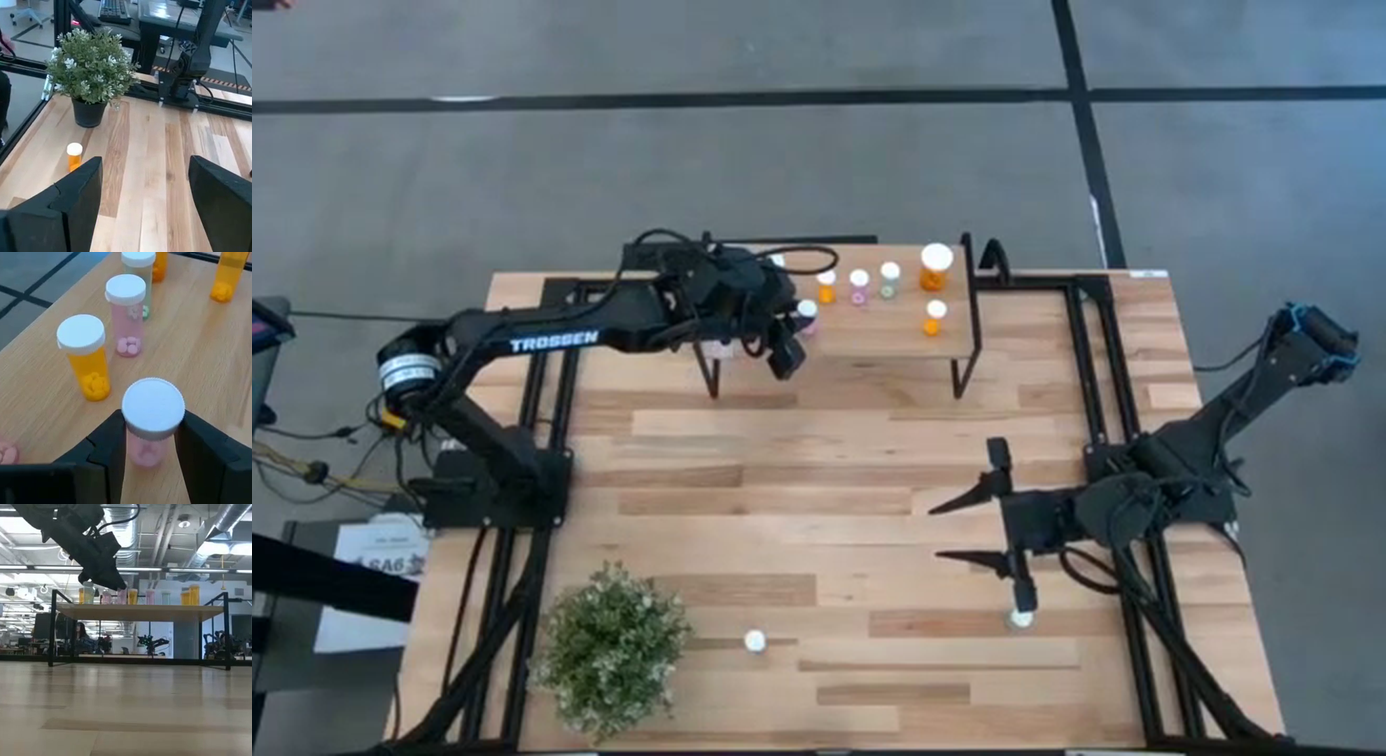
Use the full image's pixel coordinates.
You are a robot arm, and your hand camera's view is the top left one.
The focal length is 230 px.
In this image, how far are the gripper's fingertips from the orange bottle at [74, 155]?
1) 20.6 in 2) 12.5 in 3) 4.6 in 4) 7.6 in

2

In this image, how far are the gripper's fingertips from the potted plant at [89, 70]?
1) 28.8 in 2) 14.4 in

2

